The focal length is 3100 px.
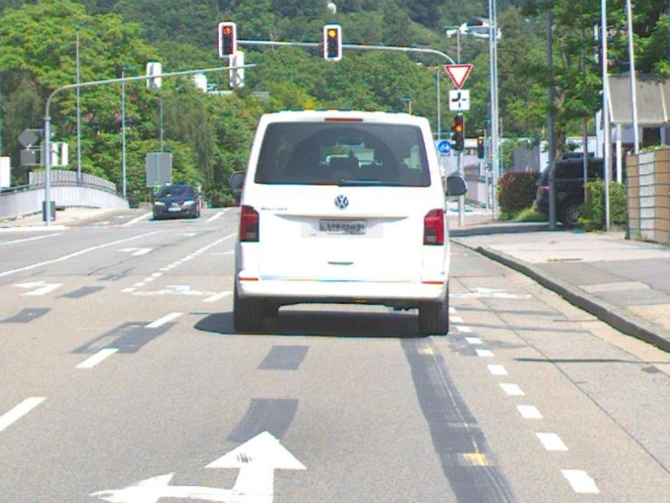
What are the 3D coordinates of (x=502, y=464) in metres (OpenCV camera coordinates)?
(0.90, 1.13, 16.61)

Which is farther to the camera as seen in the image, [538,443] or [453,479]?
[538,443]

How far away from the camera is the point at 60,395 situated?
21.1 meters

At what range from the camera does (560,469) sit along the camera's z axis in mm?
16374

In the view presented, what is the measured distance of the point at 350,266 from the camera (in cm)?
2618

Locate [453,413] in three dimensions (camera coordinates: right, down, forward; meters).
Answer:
(0.77, 1.05, 20.18)

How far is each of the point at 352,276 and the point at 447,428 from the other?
7248mm

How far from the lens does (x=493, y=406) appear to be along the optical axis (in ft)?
68.1

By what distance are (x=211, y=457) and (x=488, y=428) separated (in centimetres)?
268

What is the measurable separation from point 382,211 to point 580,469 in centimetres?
994

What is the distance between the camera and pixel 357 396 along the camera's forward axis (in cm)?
2155

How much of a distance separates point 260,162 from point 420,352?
2.38 m

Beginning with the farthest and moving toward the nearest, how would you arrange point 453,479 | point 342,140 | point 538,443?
point 342,140
point 538,443
point 453,479

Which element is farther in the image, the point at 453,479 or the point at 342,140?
the point at 342,140

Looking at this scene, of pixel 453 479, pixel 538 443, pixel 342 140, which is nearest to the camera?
pixel 453 479

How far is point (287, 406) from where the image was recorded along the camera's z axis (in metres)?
20.4

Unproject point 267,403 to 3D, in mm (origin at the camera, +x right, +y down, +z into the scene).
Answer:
(-449, 1003, 20692)

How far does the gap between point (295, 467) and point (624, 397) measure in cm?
602

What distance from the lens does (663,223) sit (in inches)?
2333

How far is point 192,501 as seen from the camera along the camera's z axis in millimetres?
14694

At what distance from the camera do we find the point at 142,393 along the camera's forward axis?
2134cm

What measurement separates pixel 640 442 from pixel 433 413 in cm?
216
